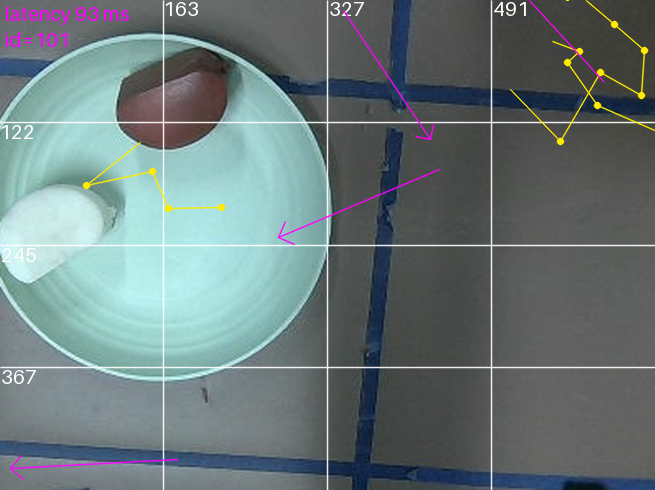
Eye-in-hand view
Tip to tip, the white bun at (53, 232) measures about 6.2 cm.
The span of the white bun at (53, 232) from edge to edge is 4.1 cm.
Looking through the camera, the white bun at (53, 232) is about 41.3 cm away.
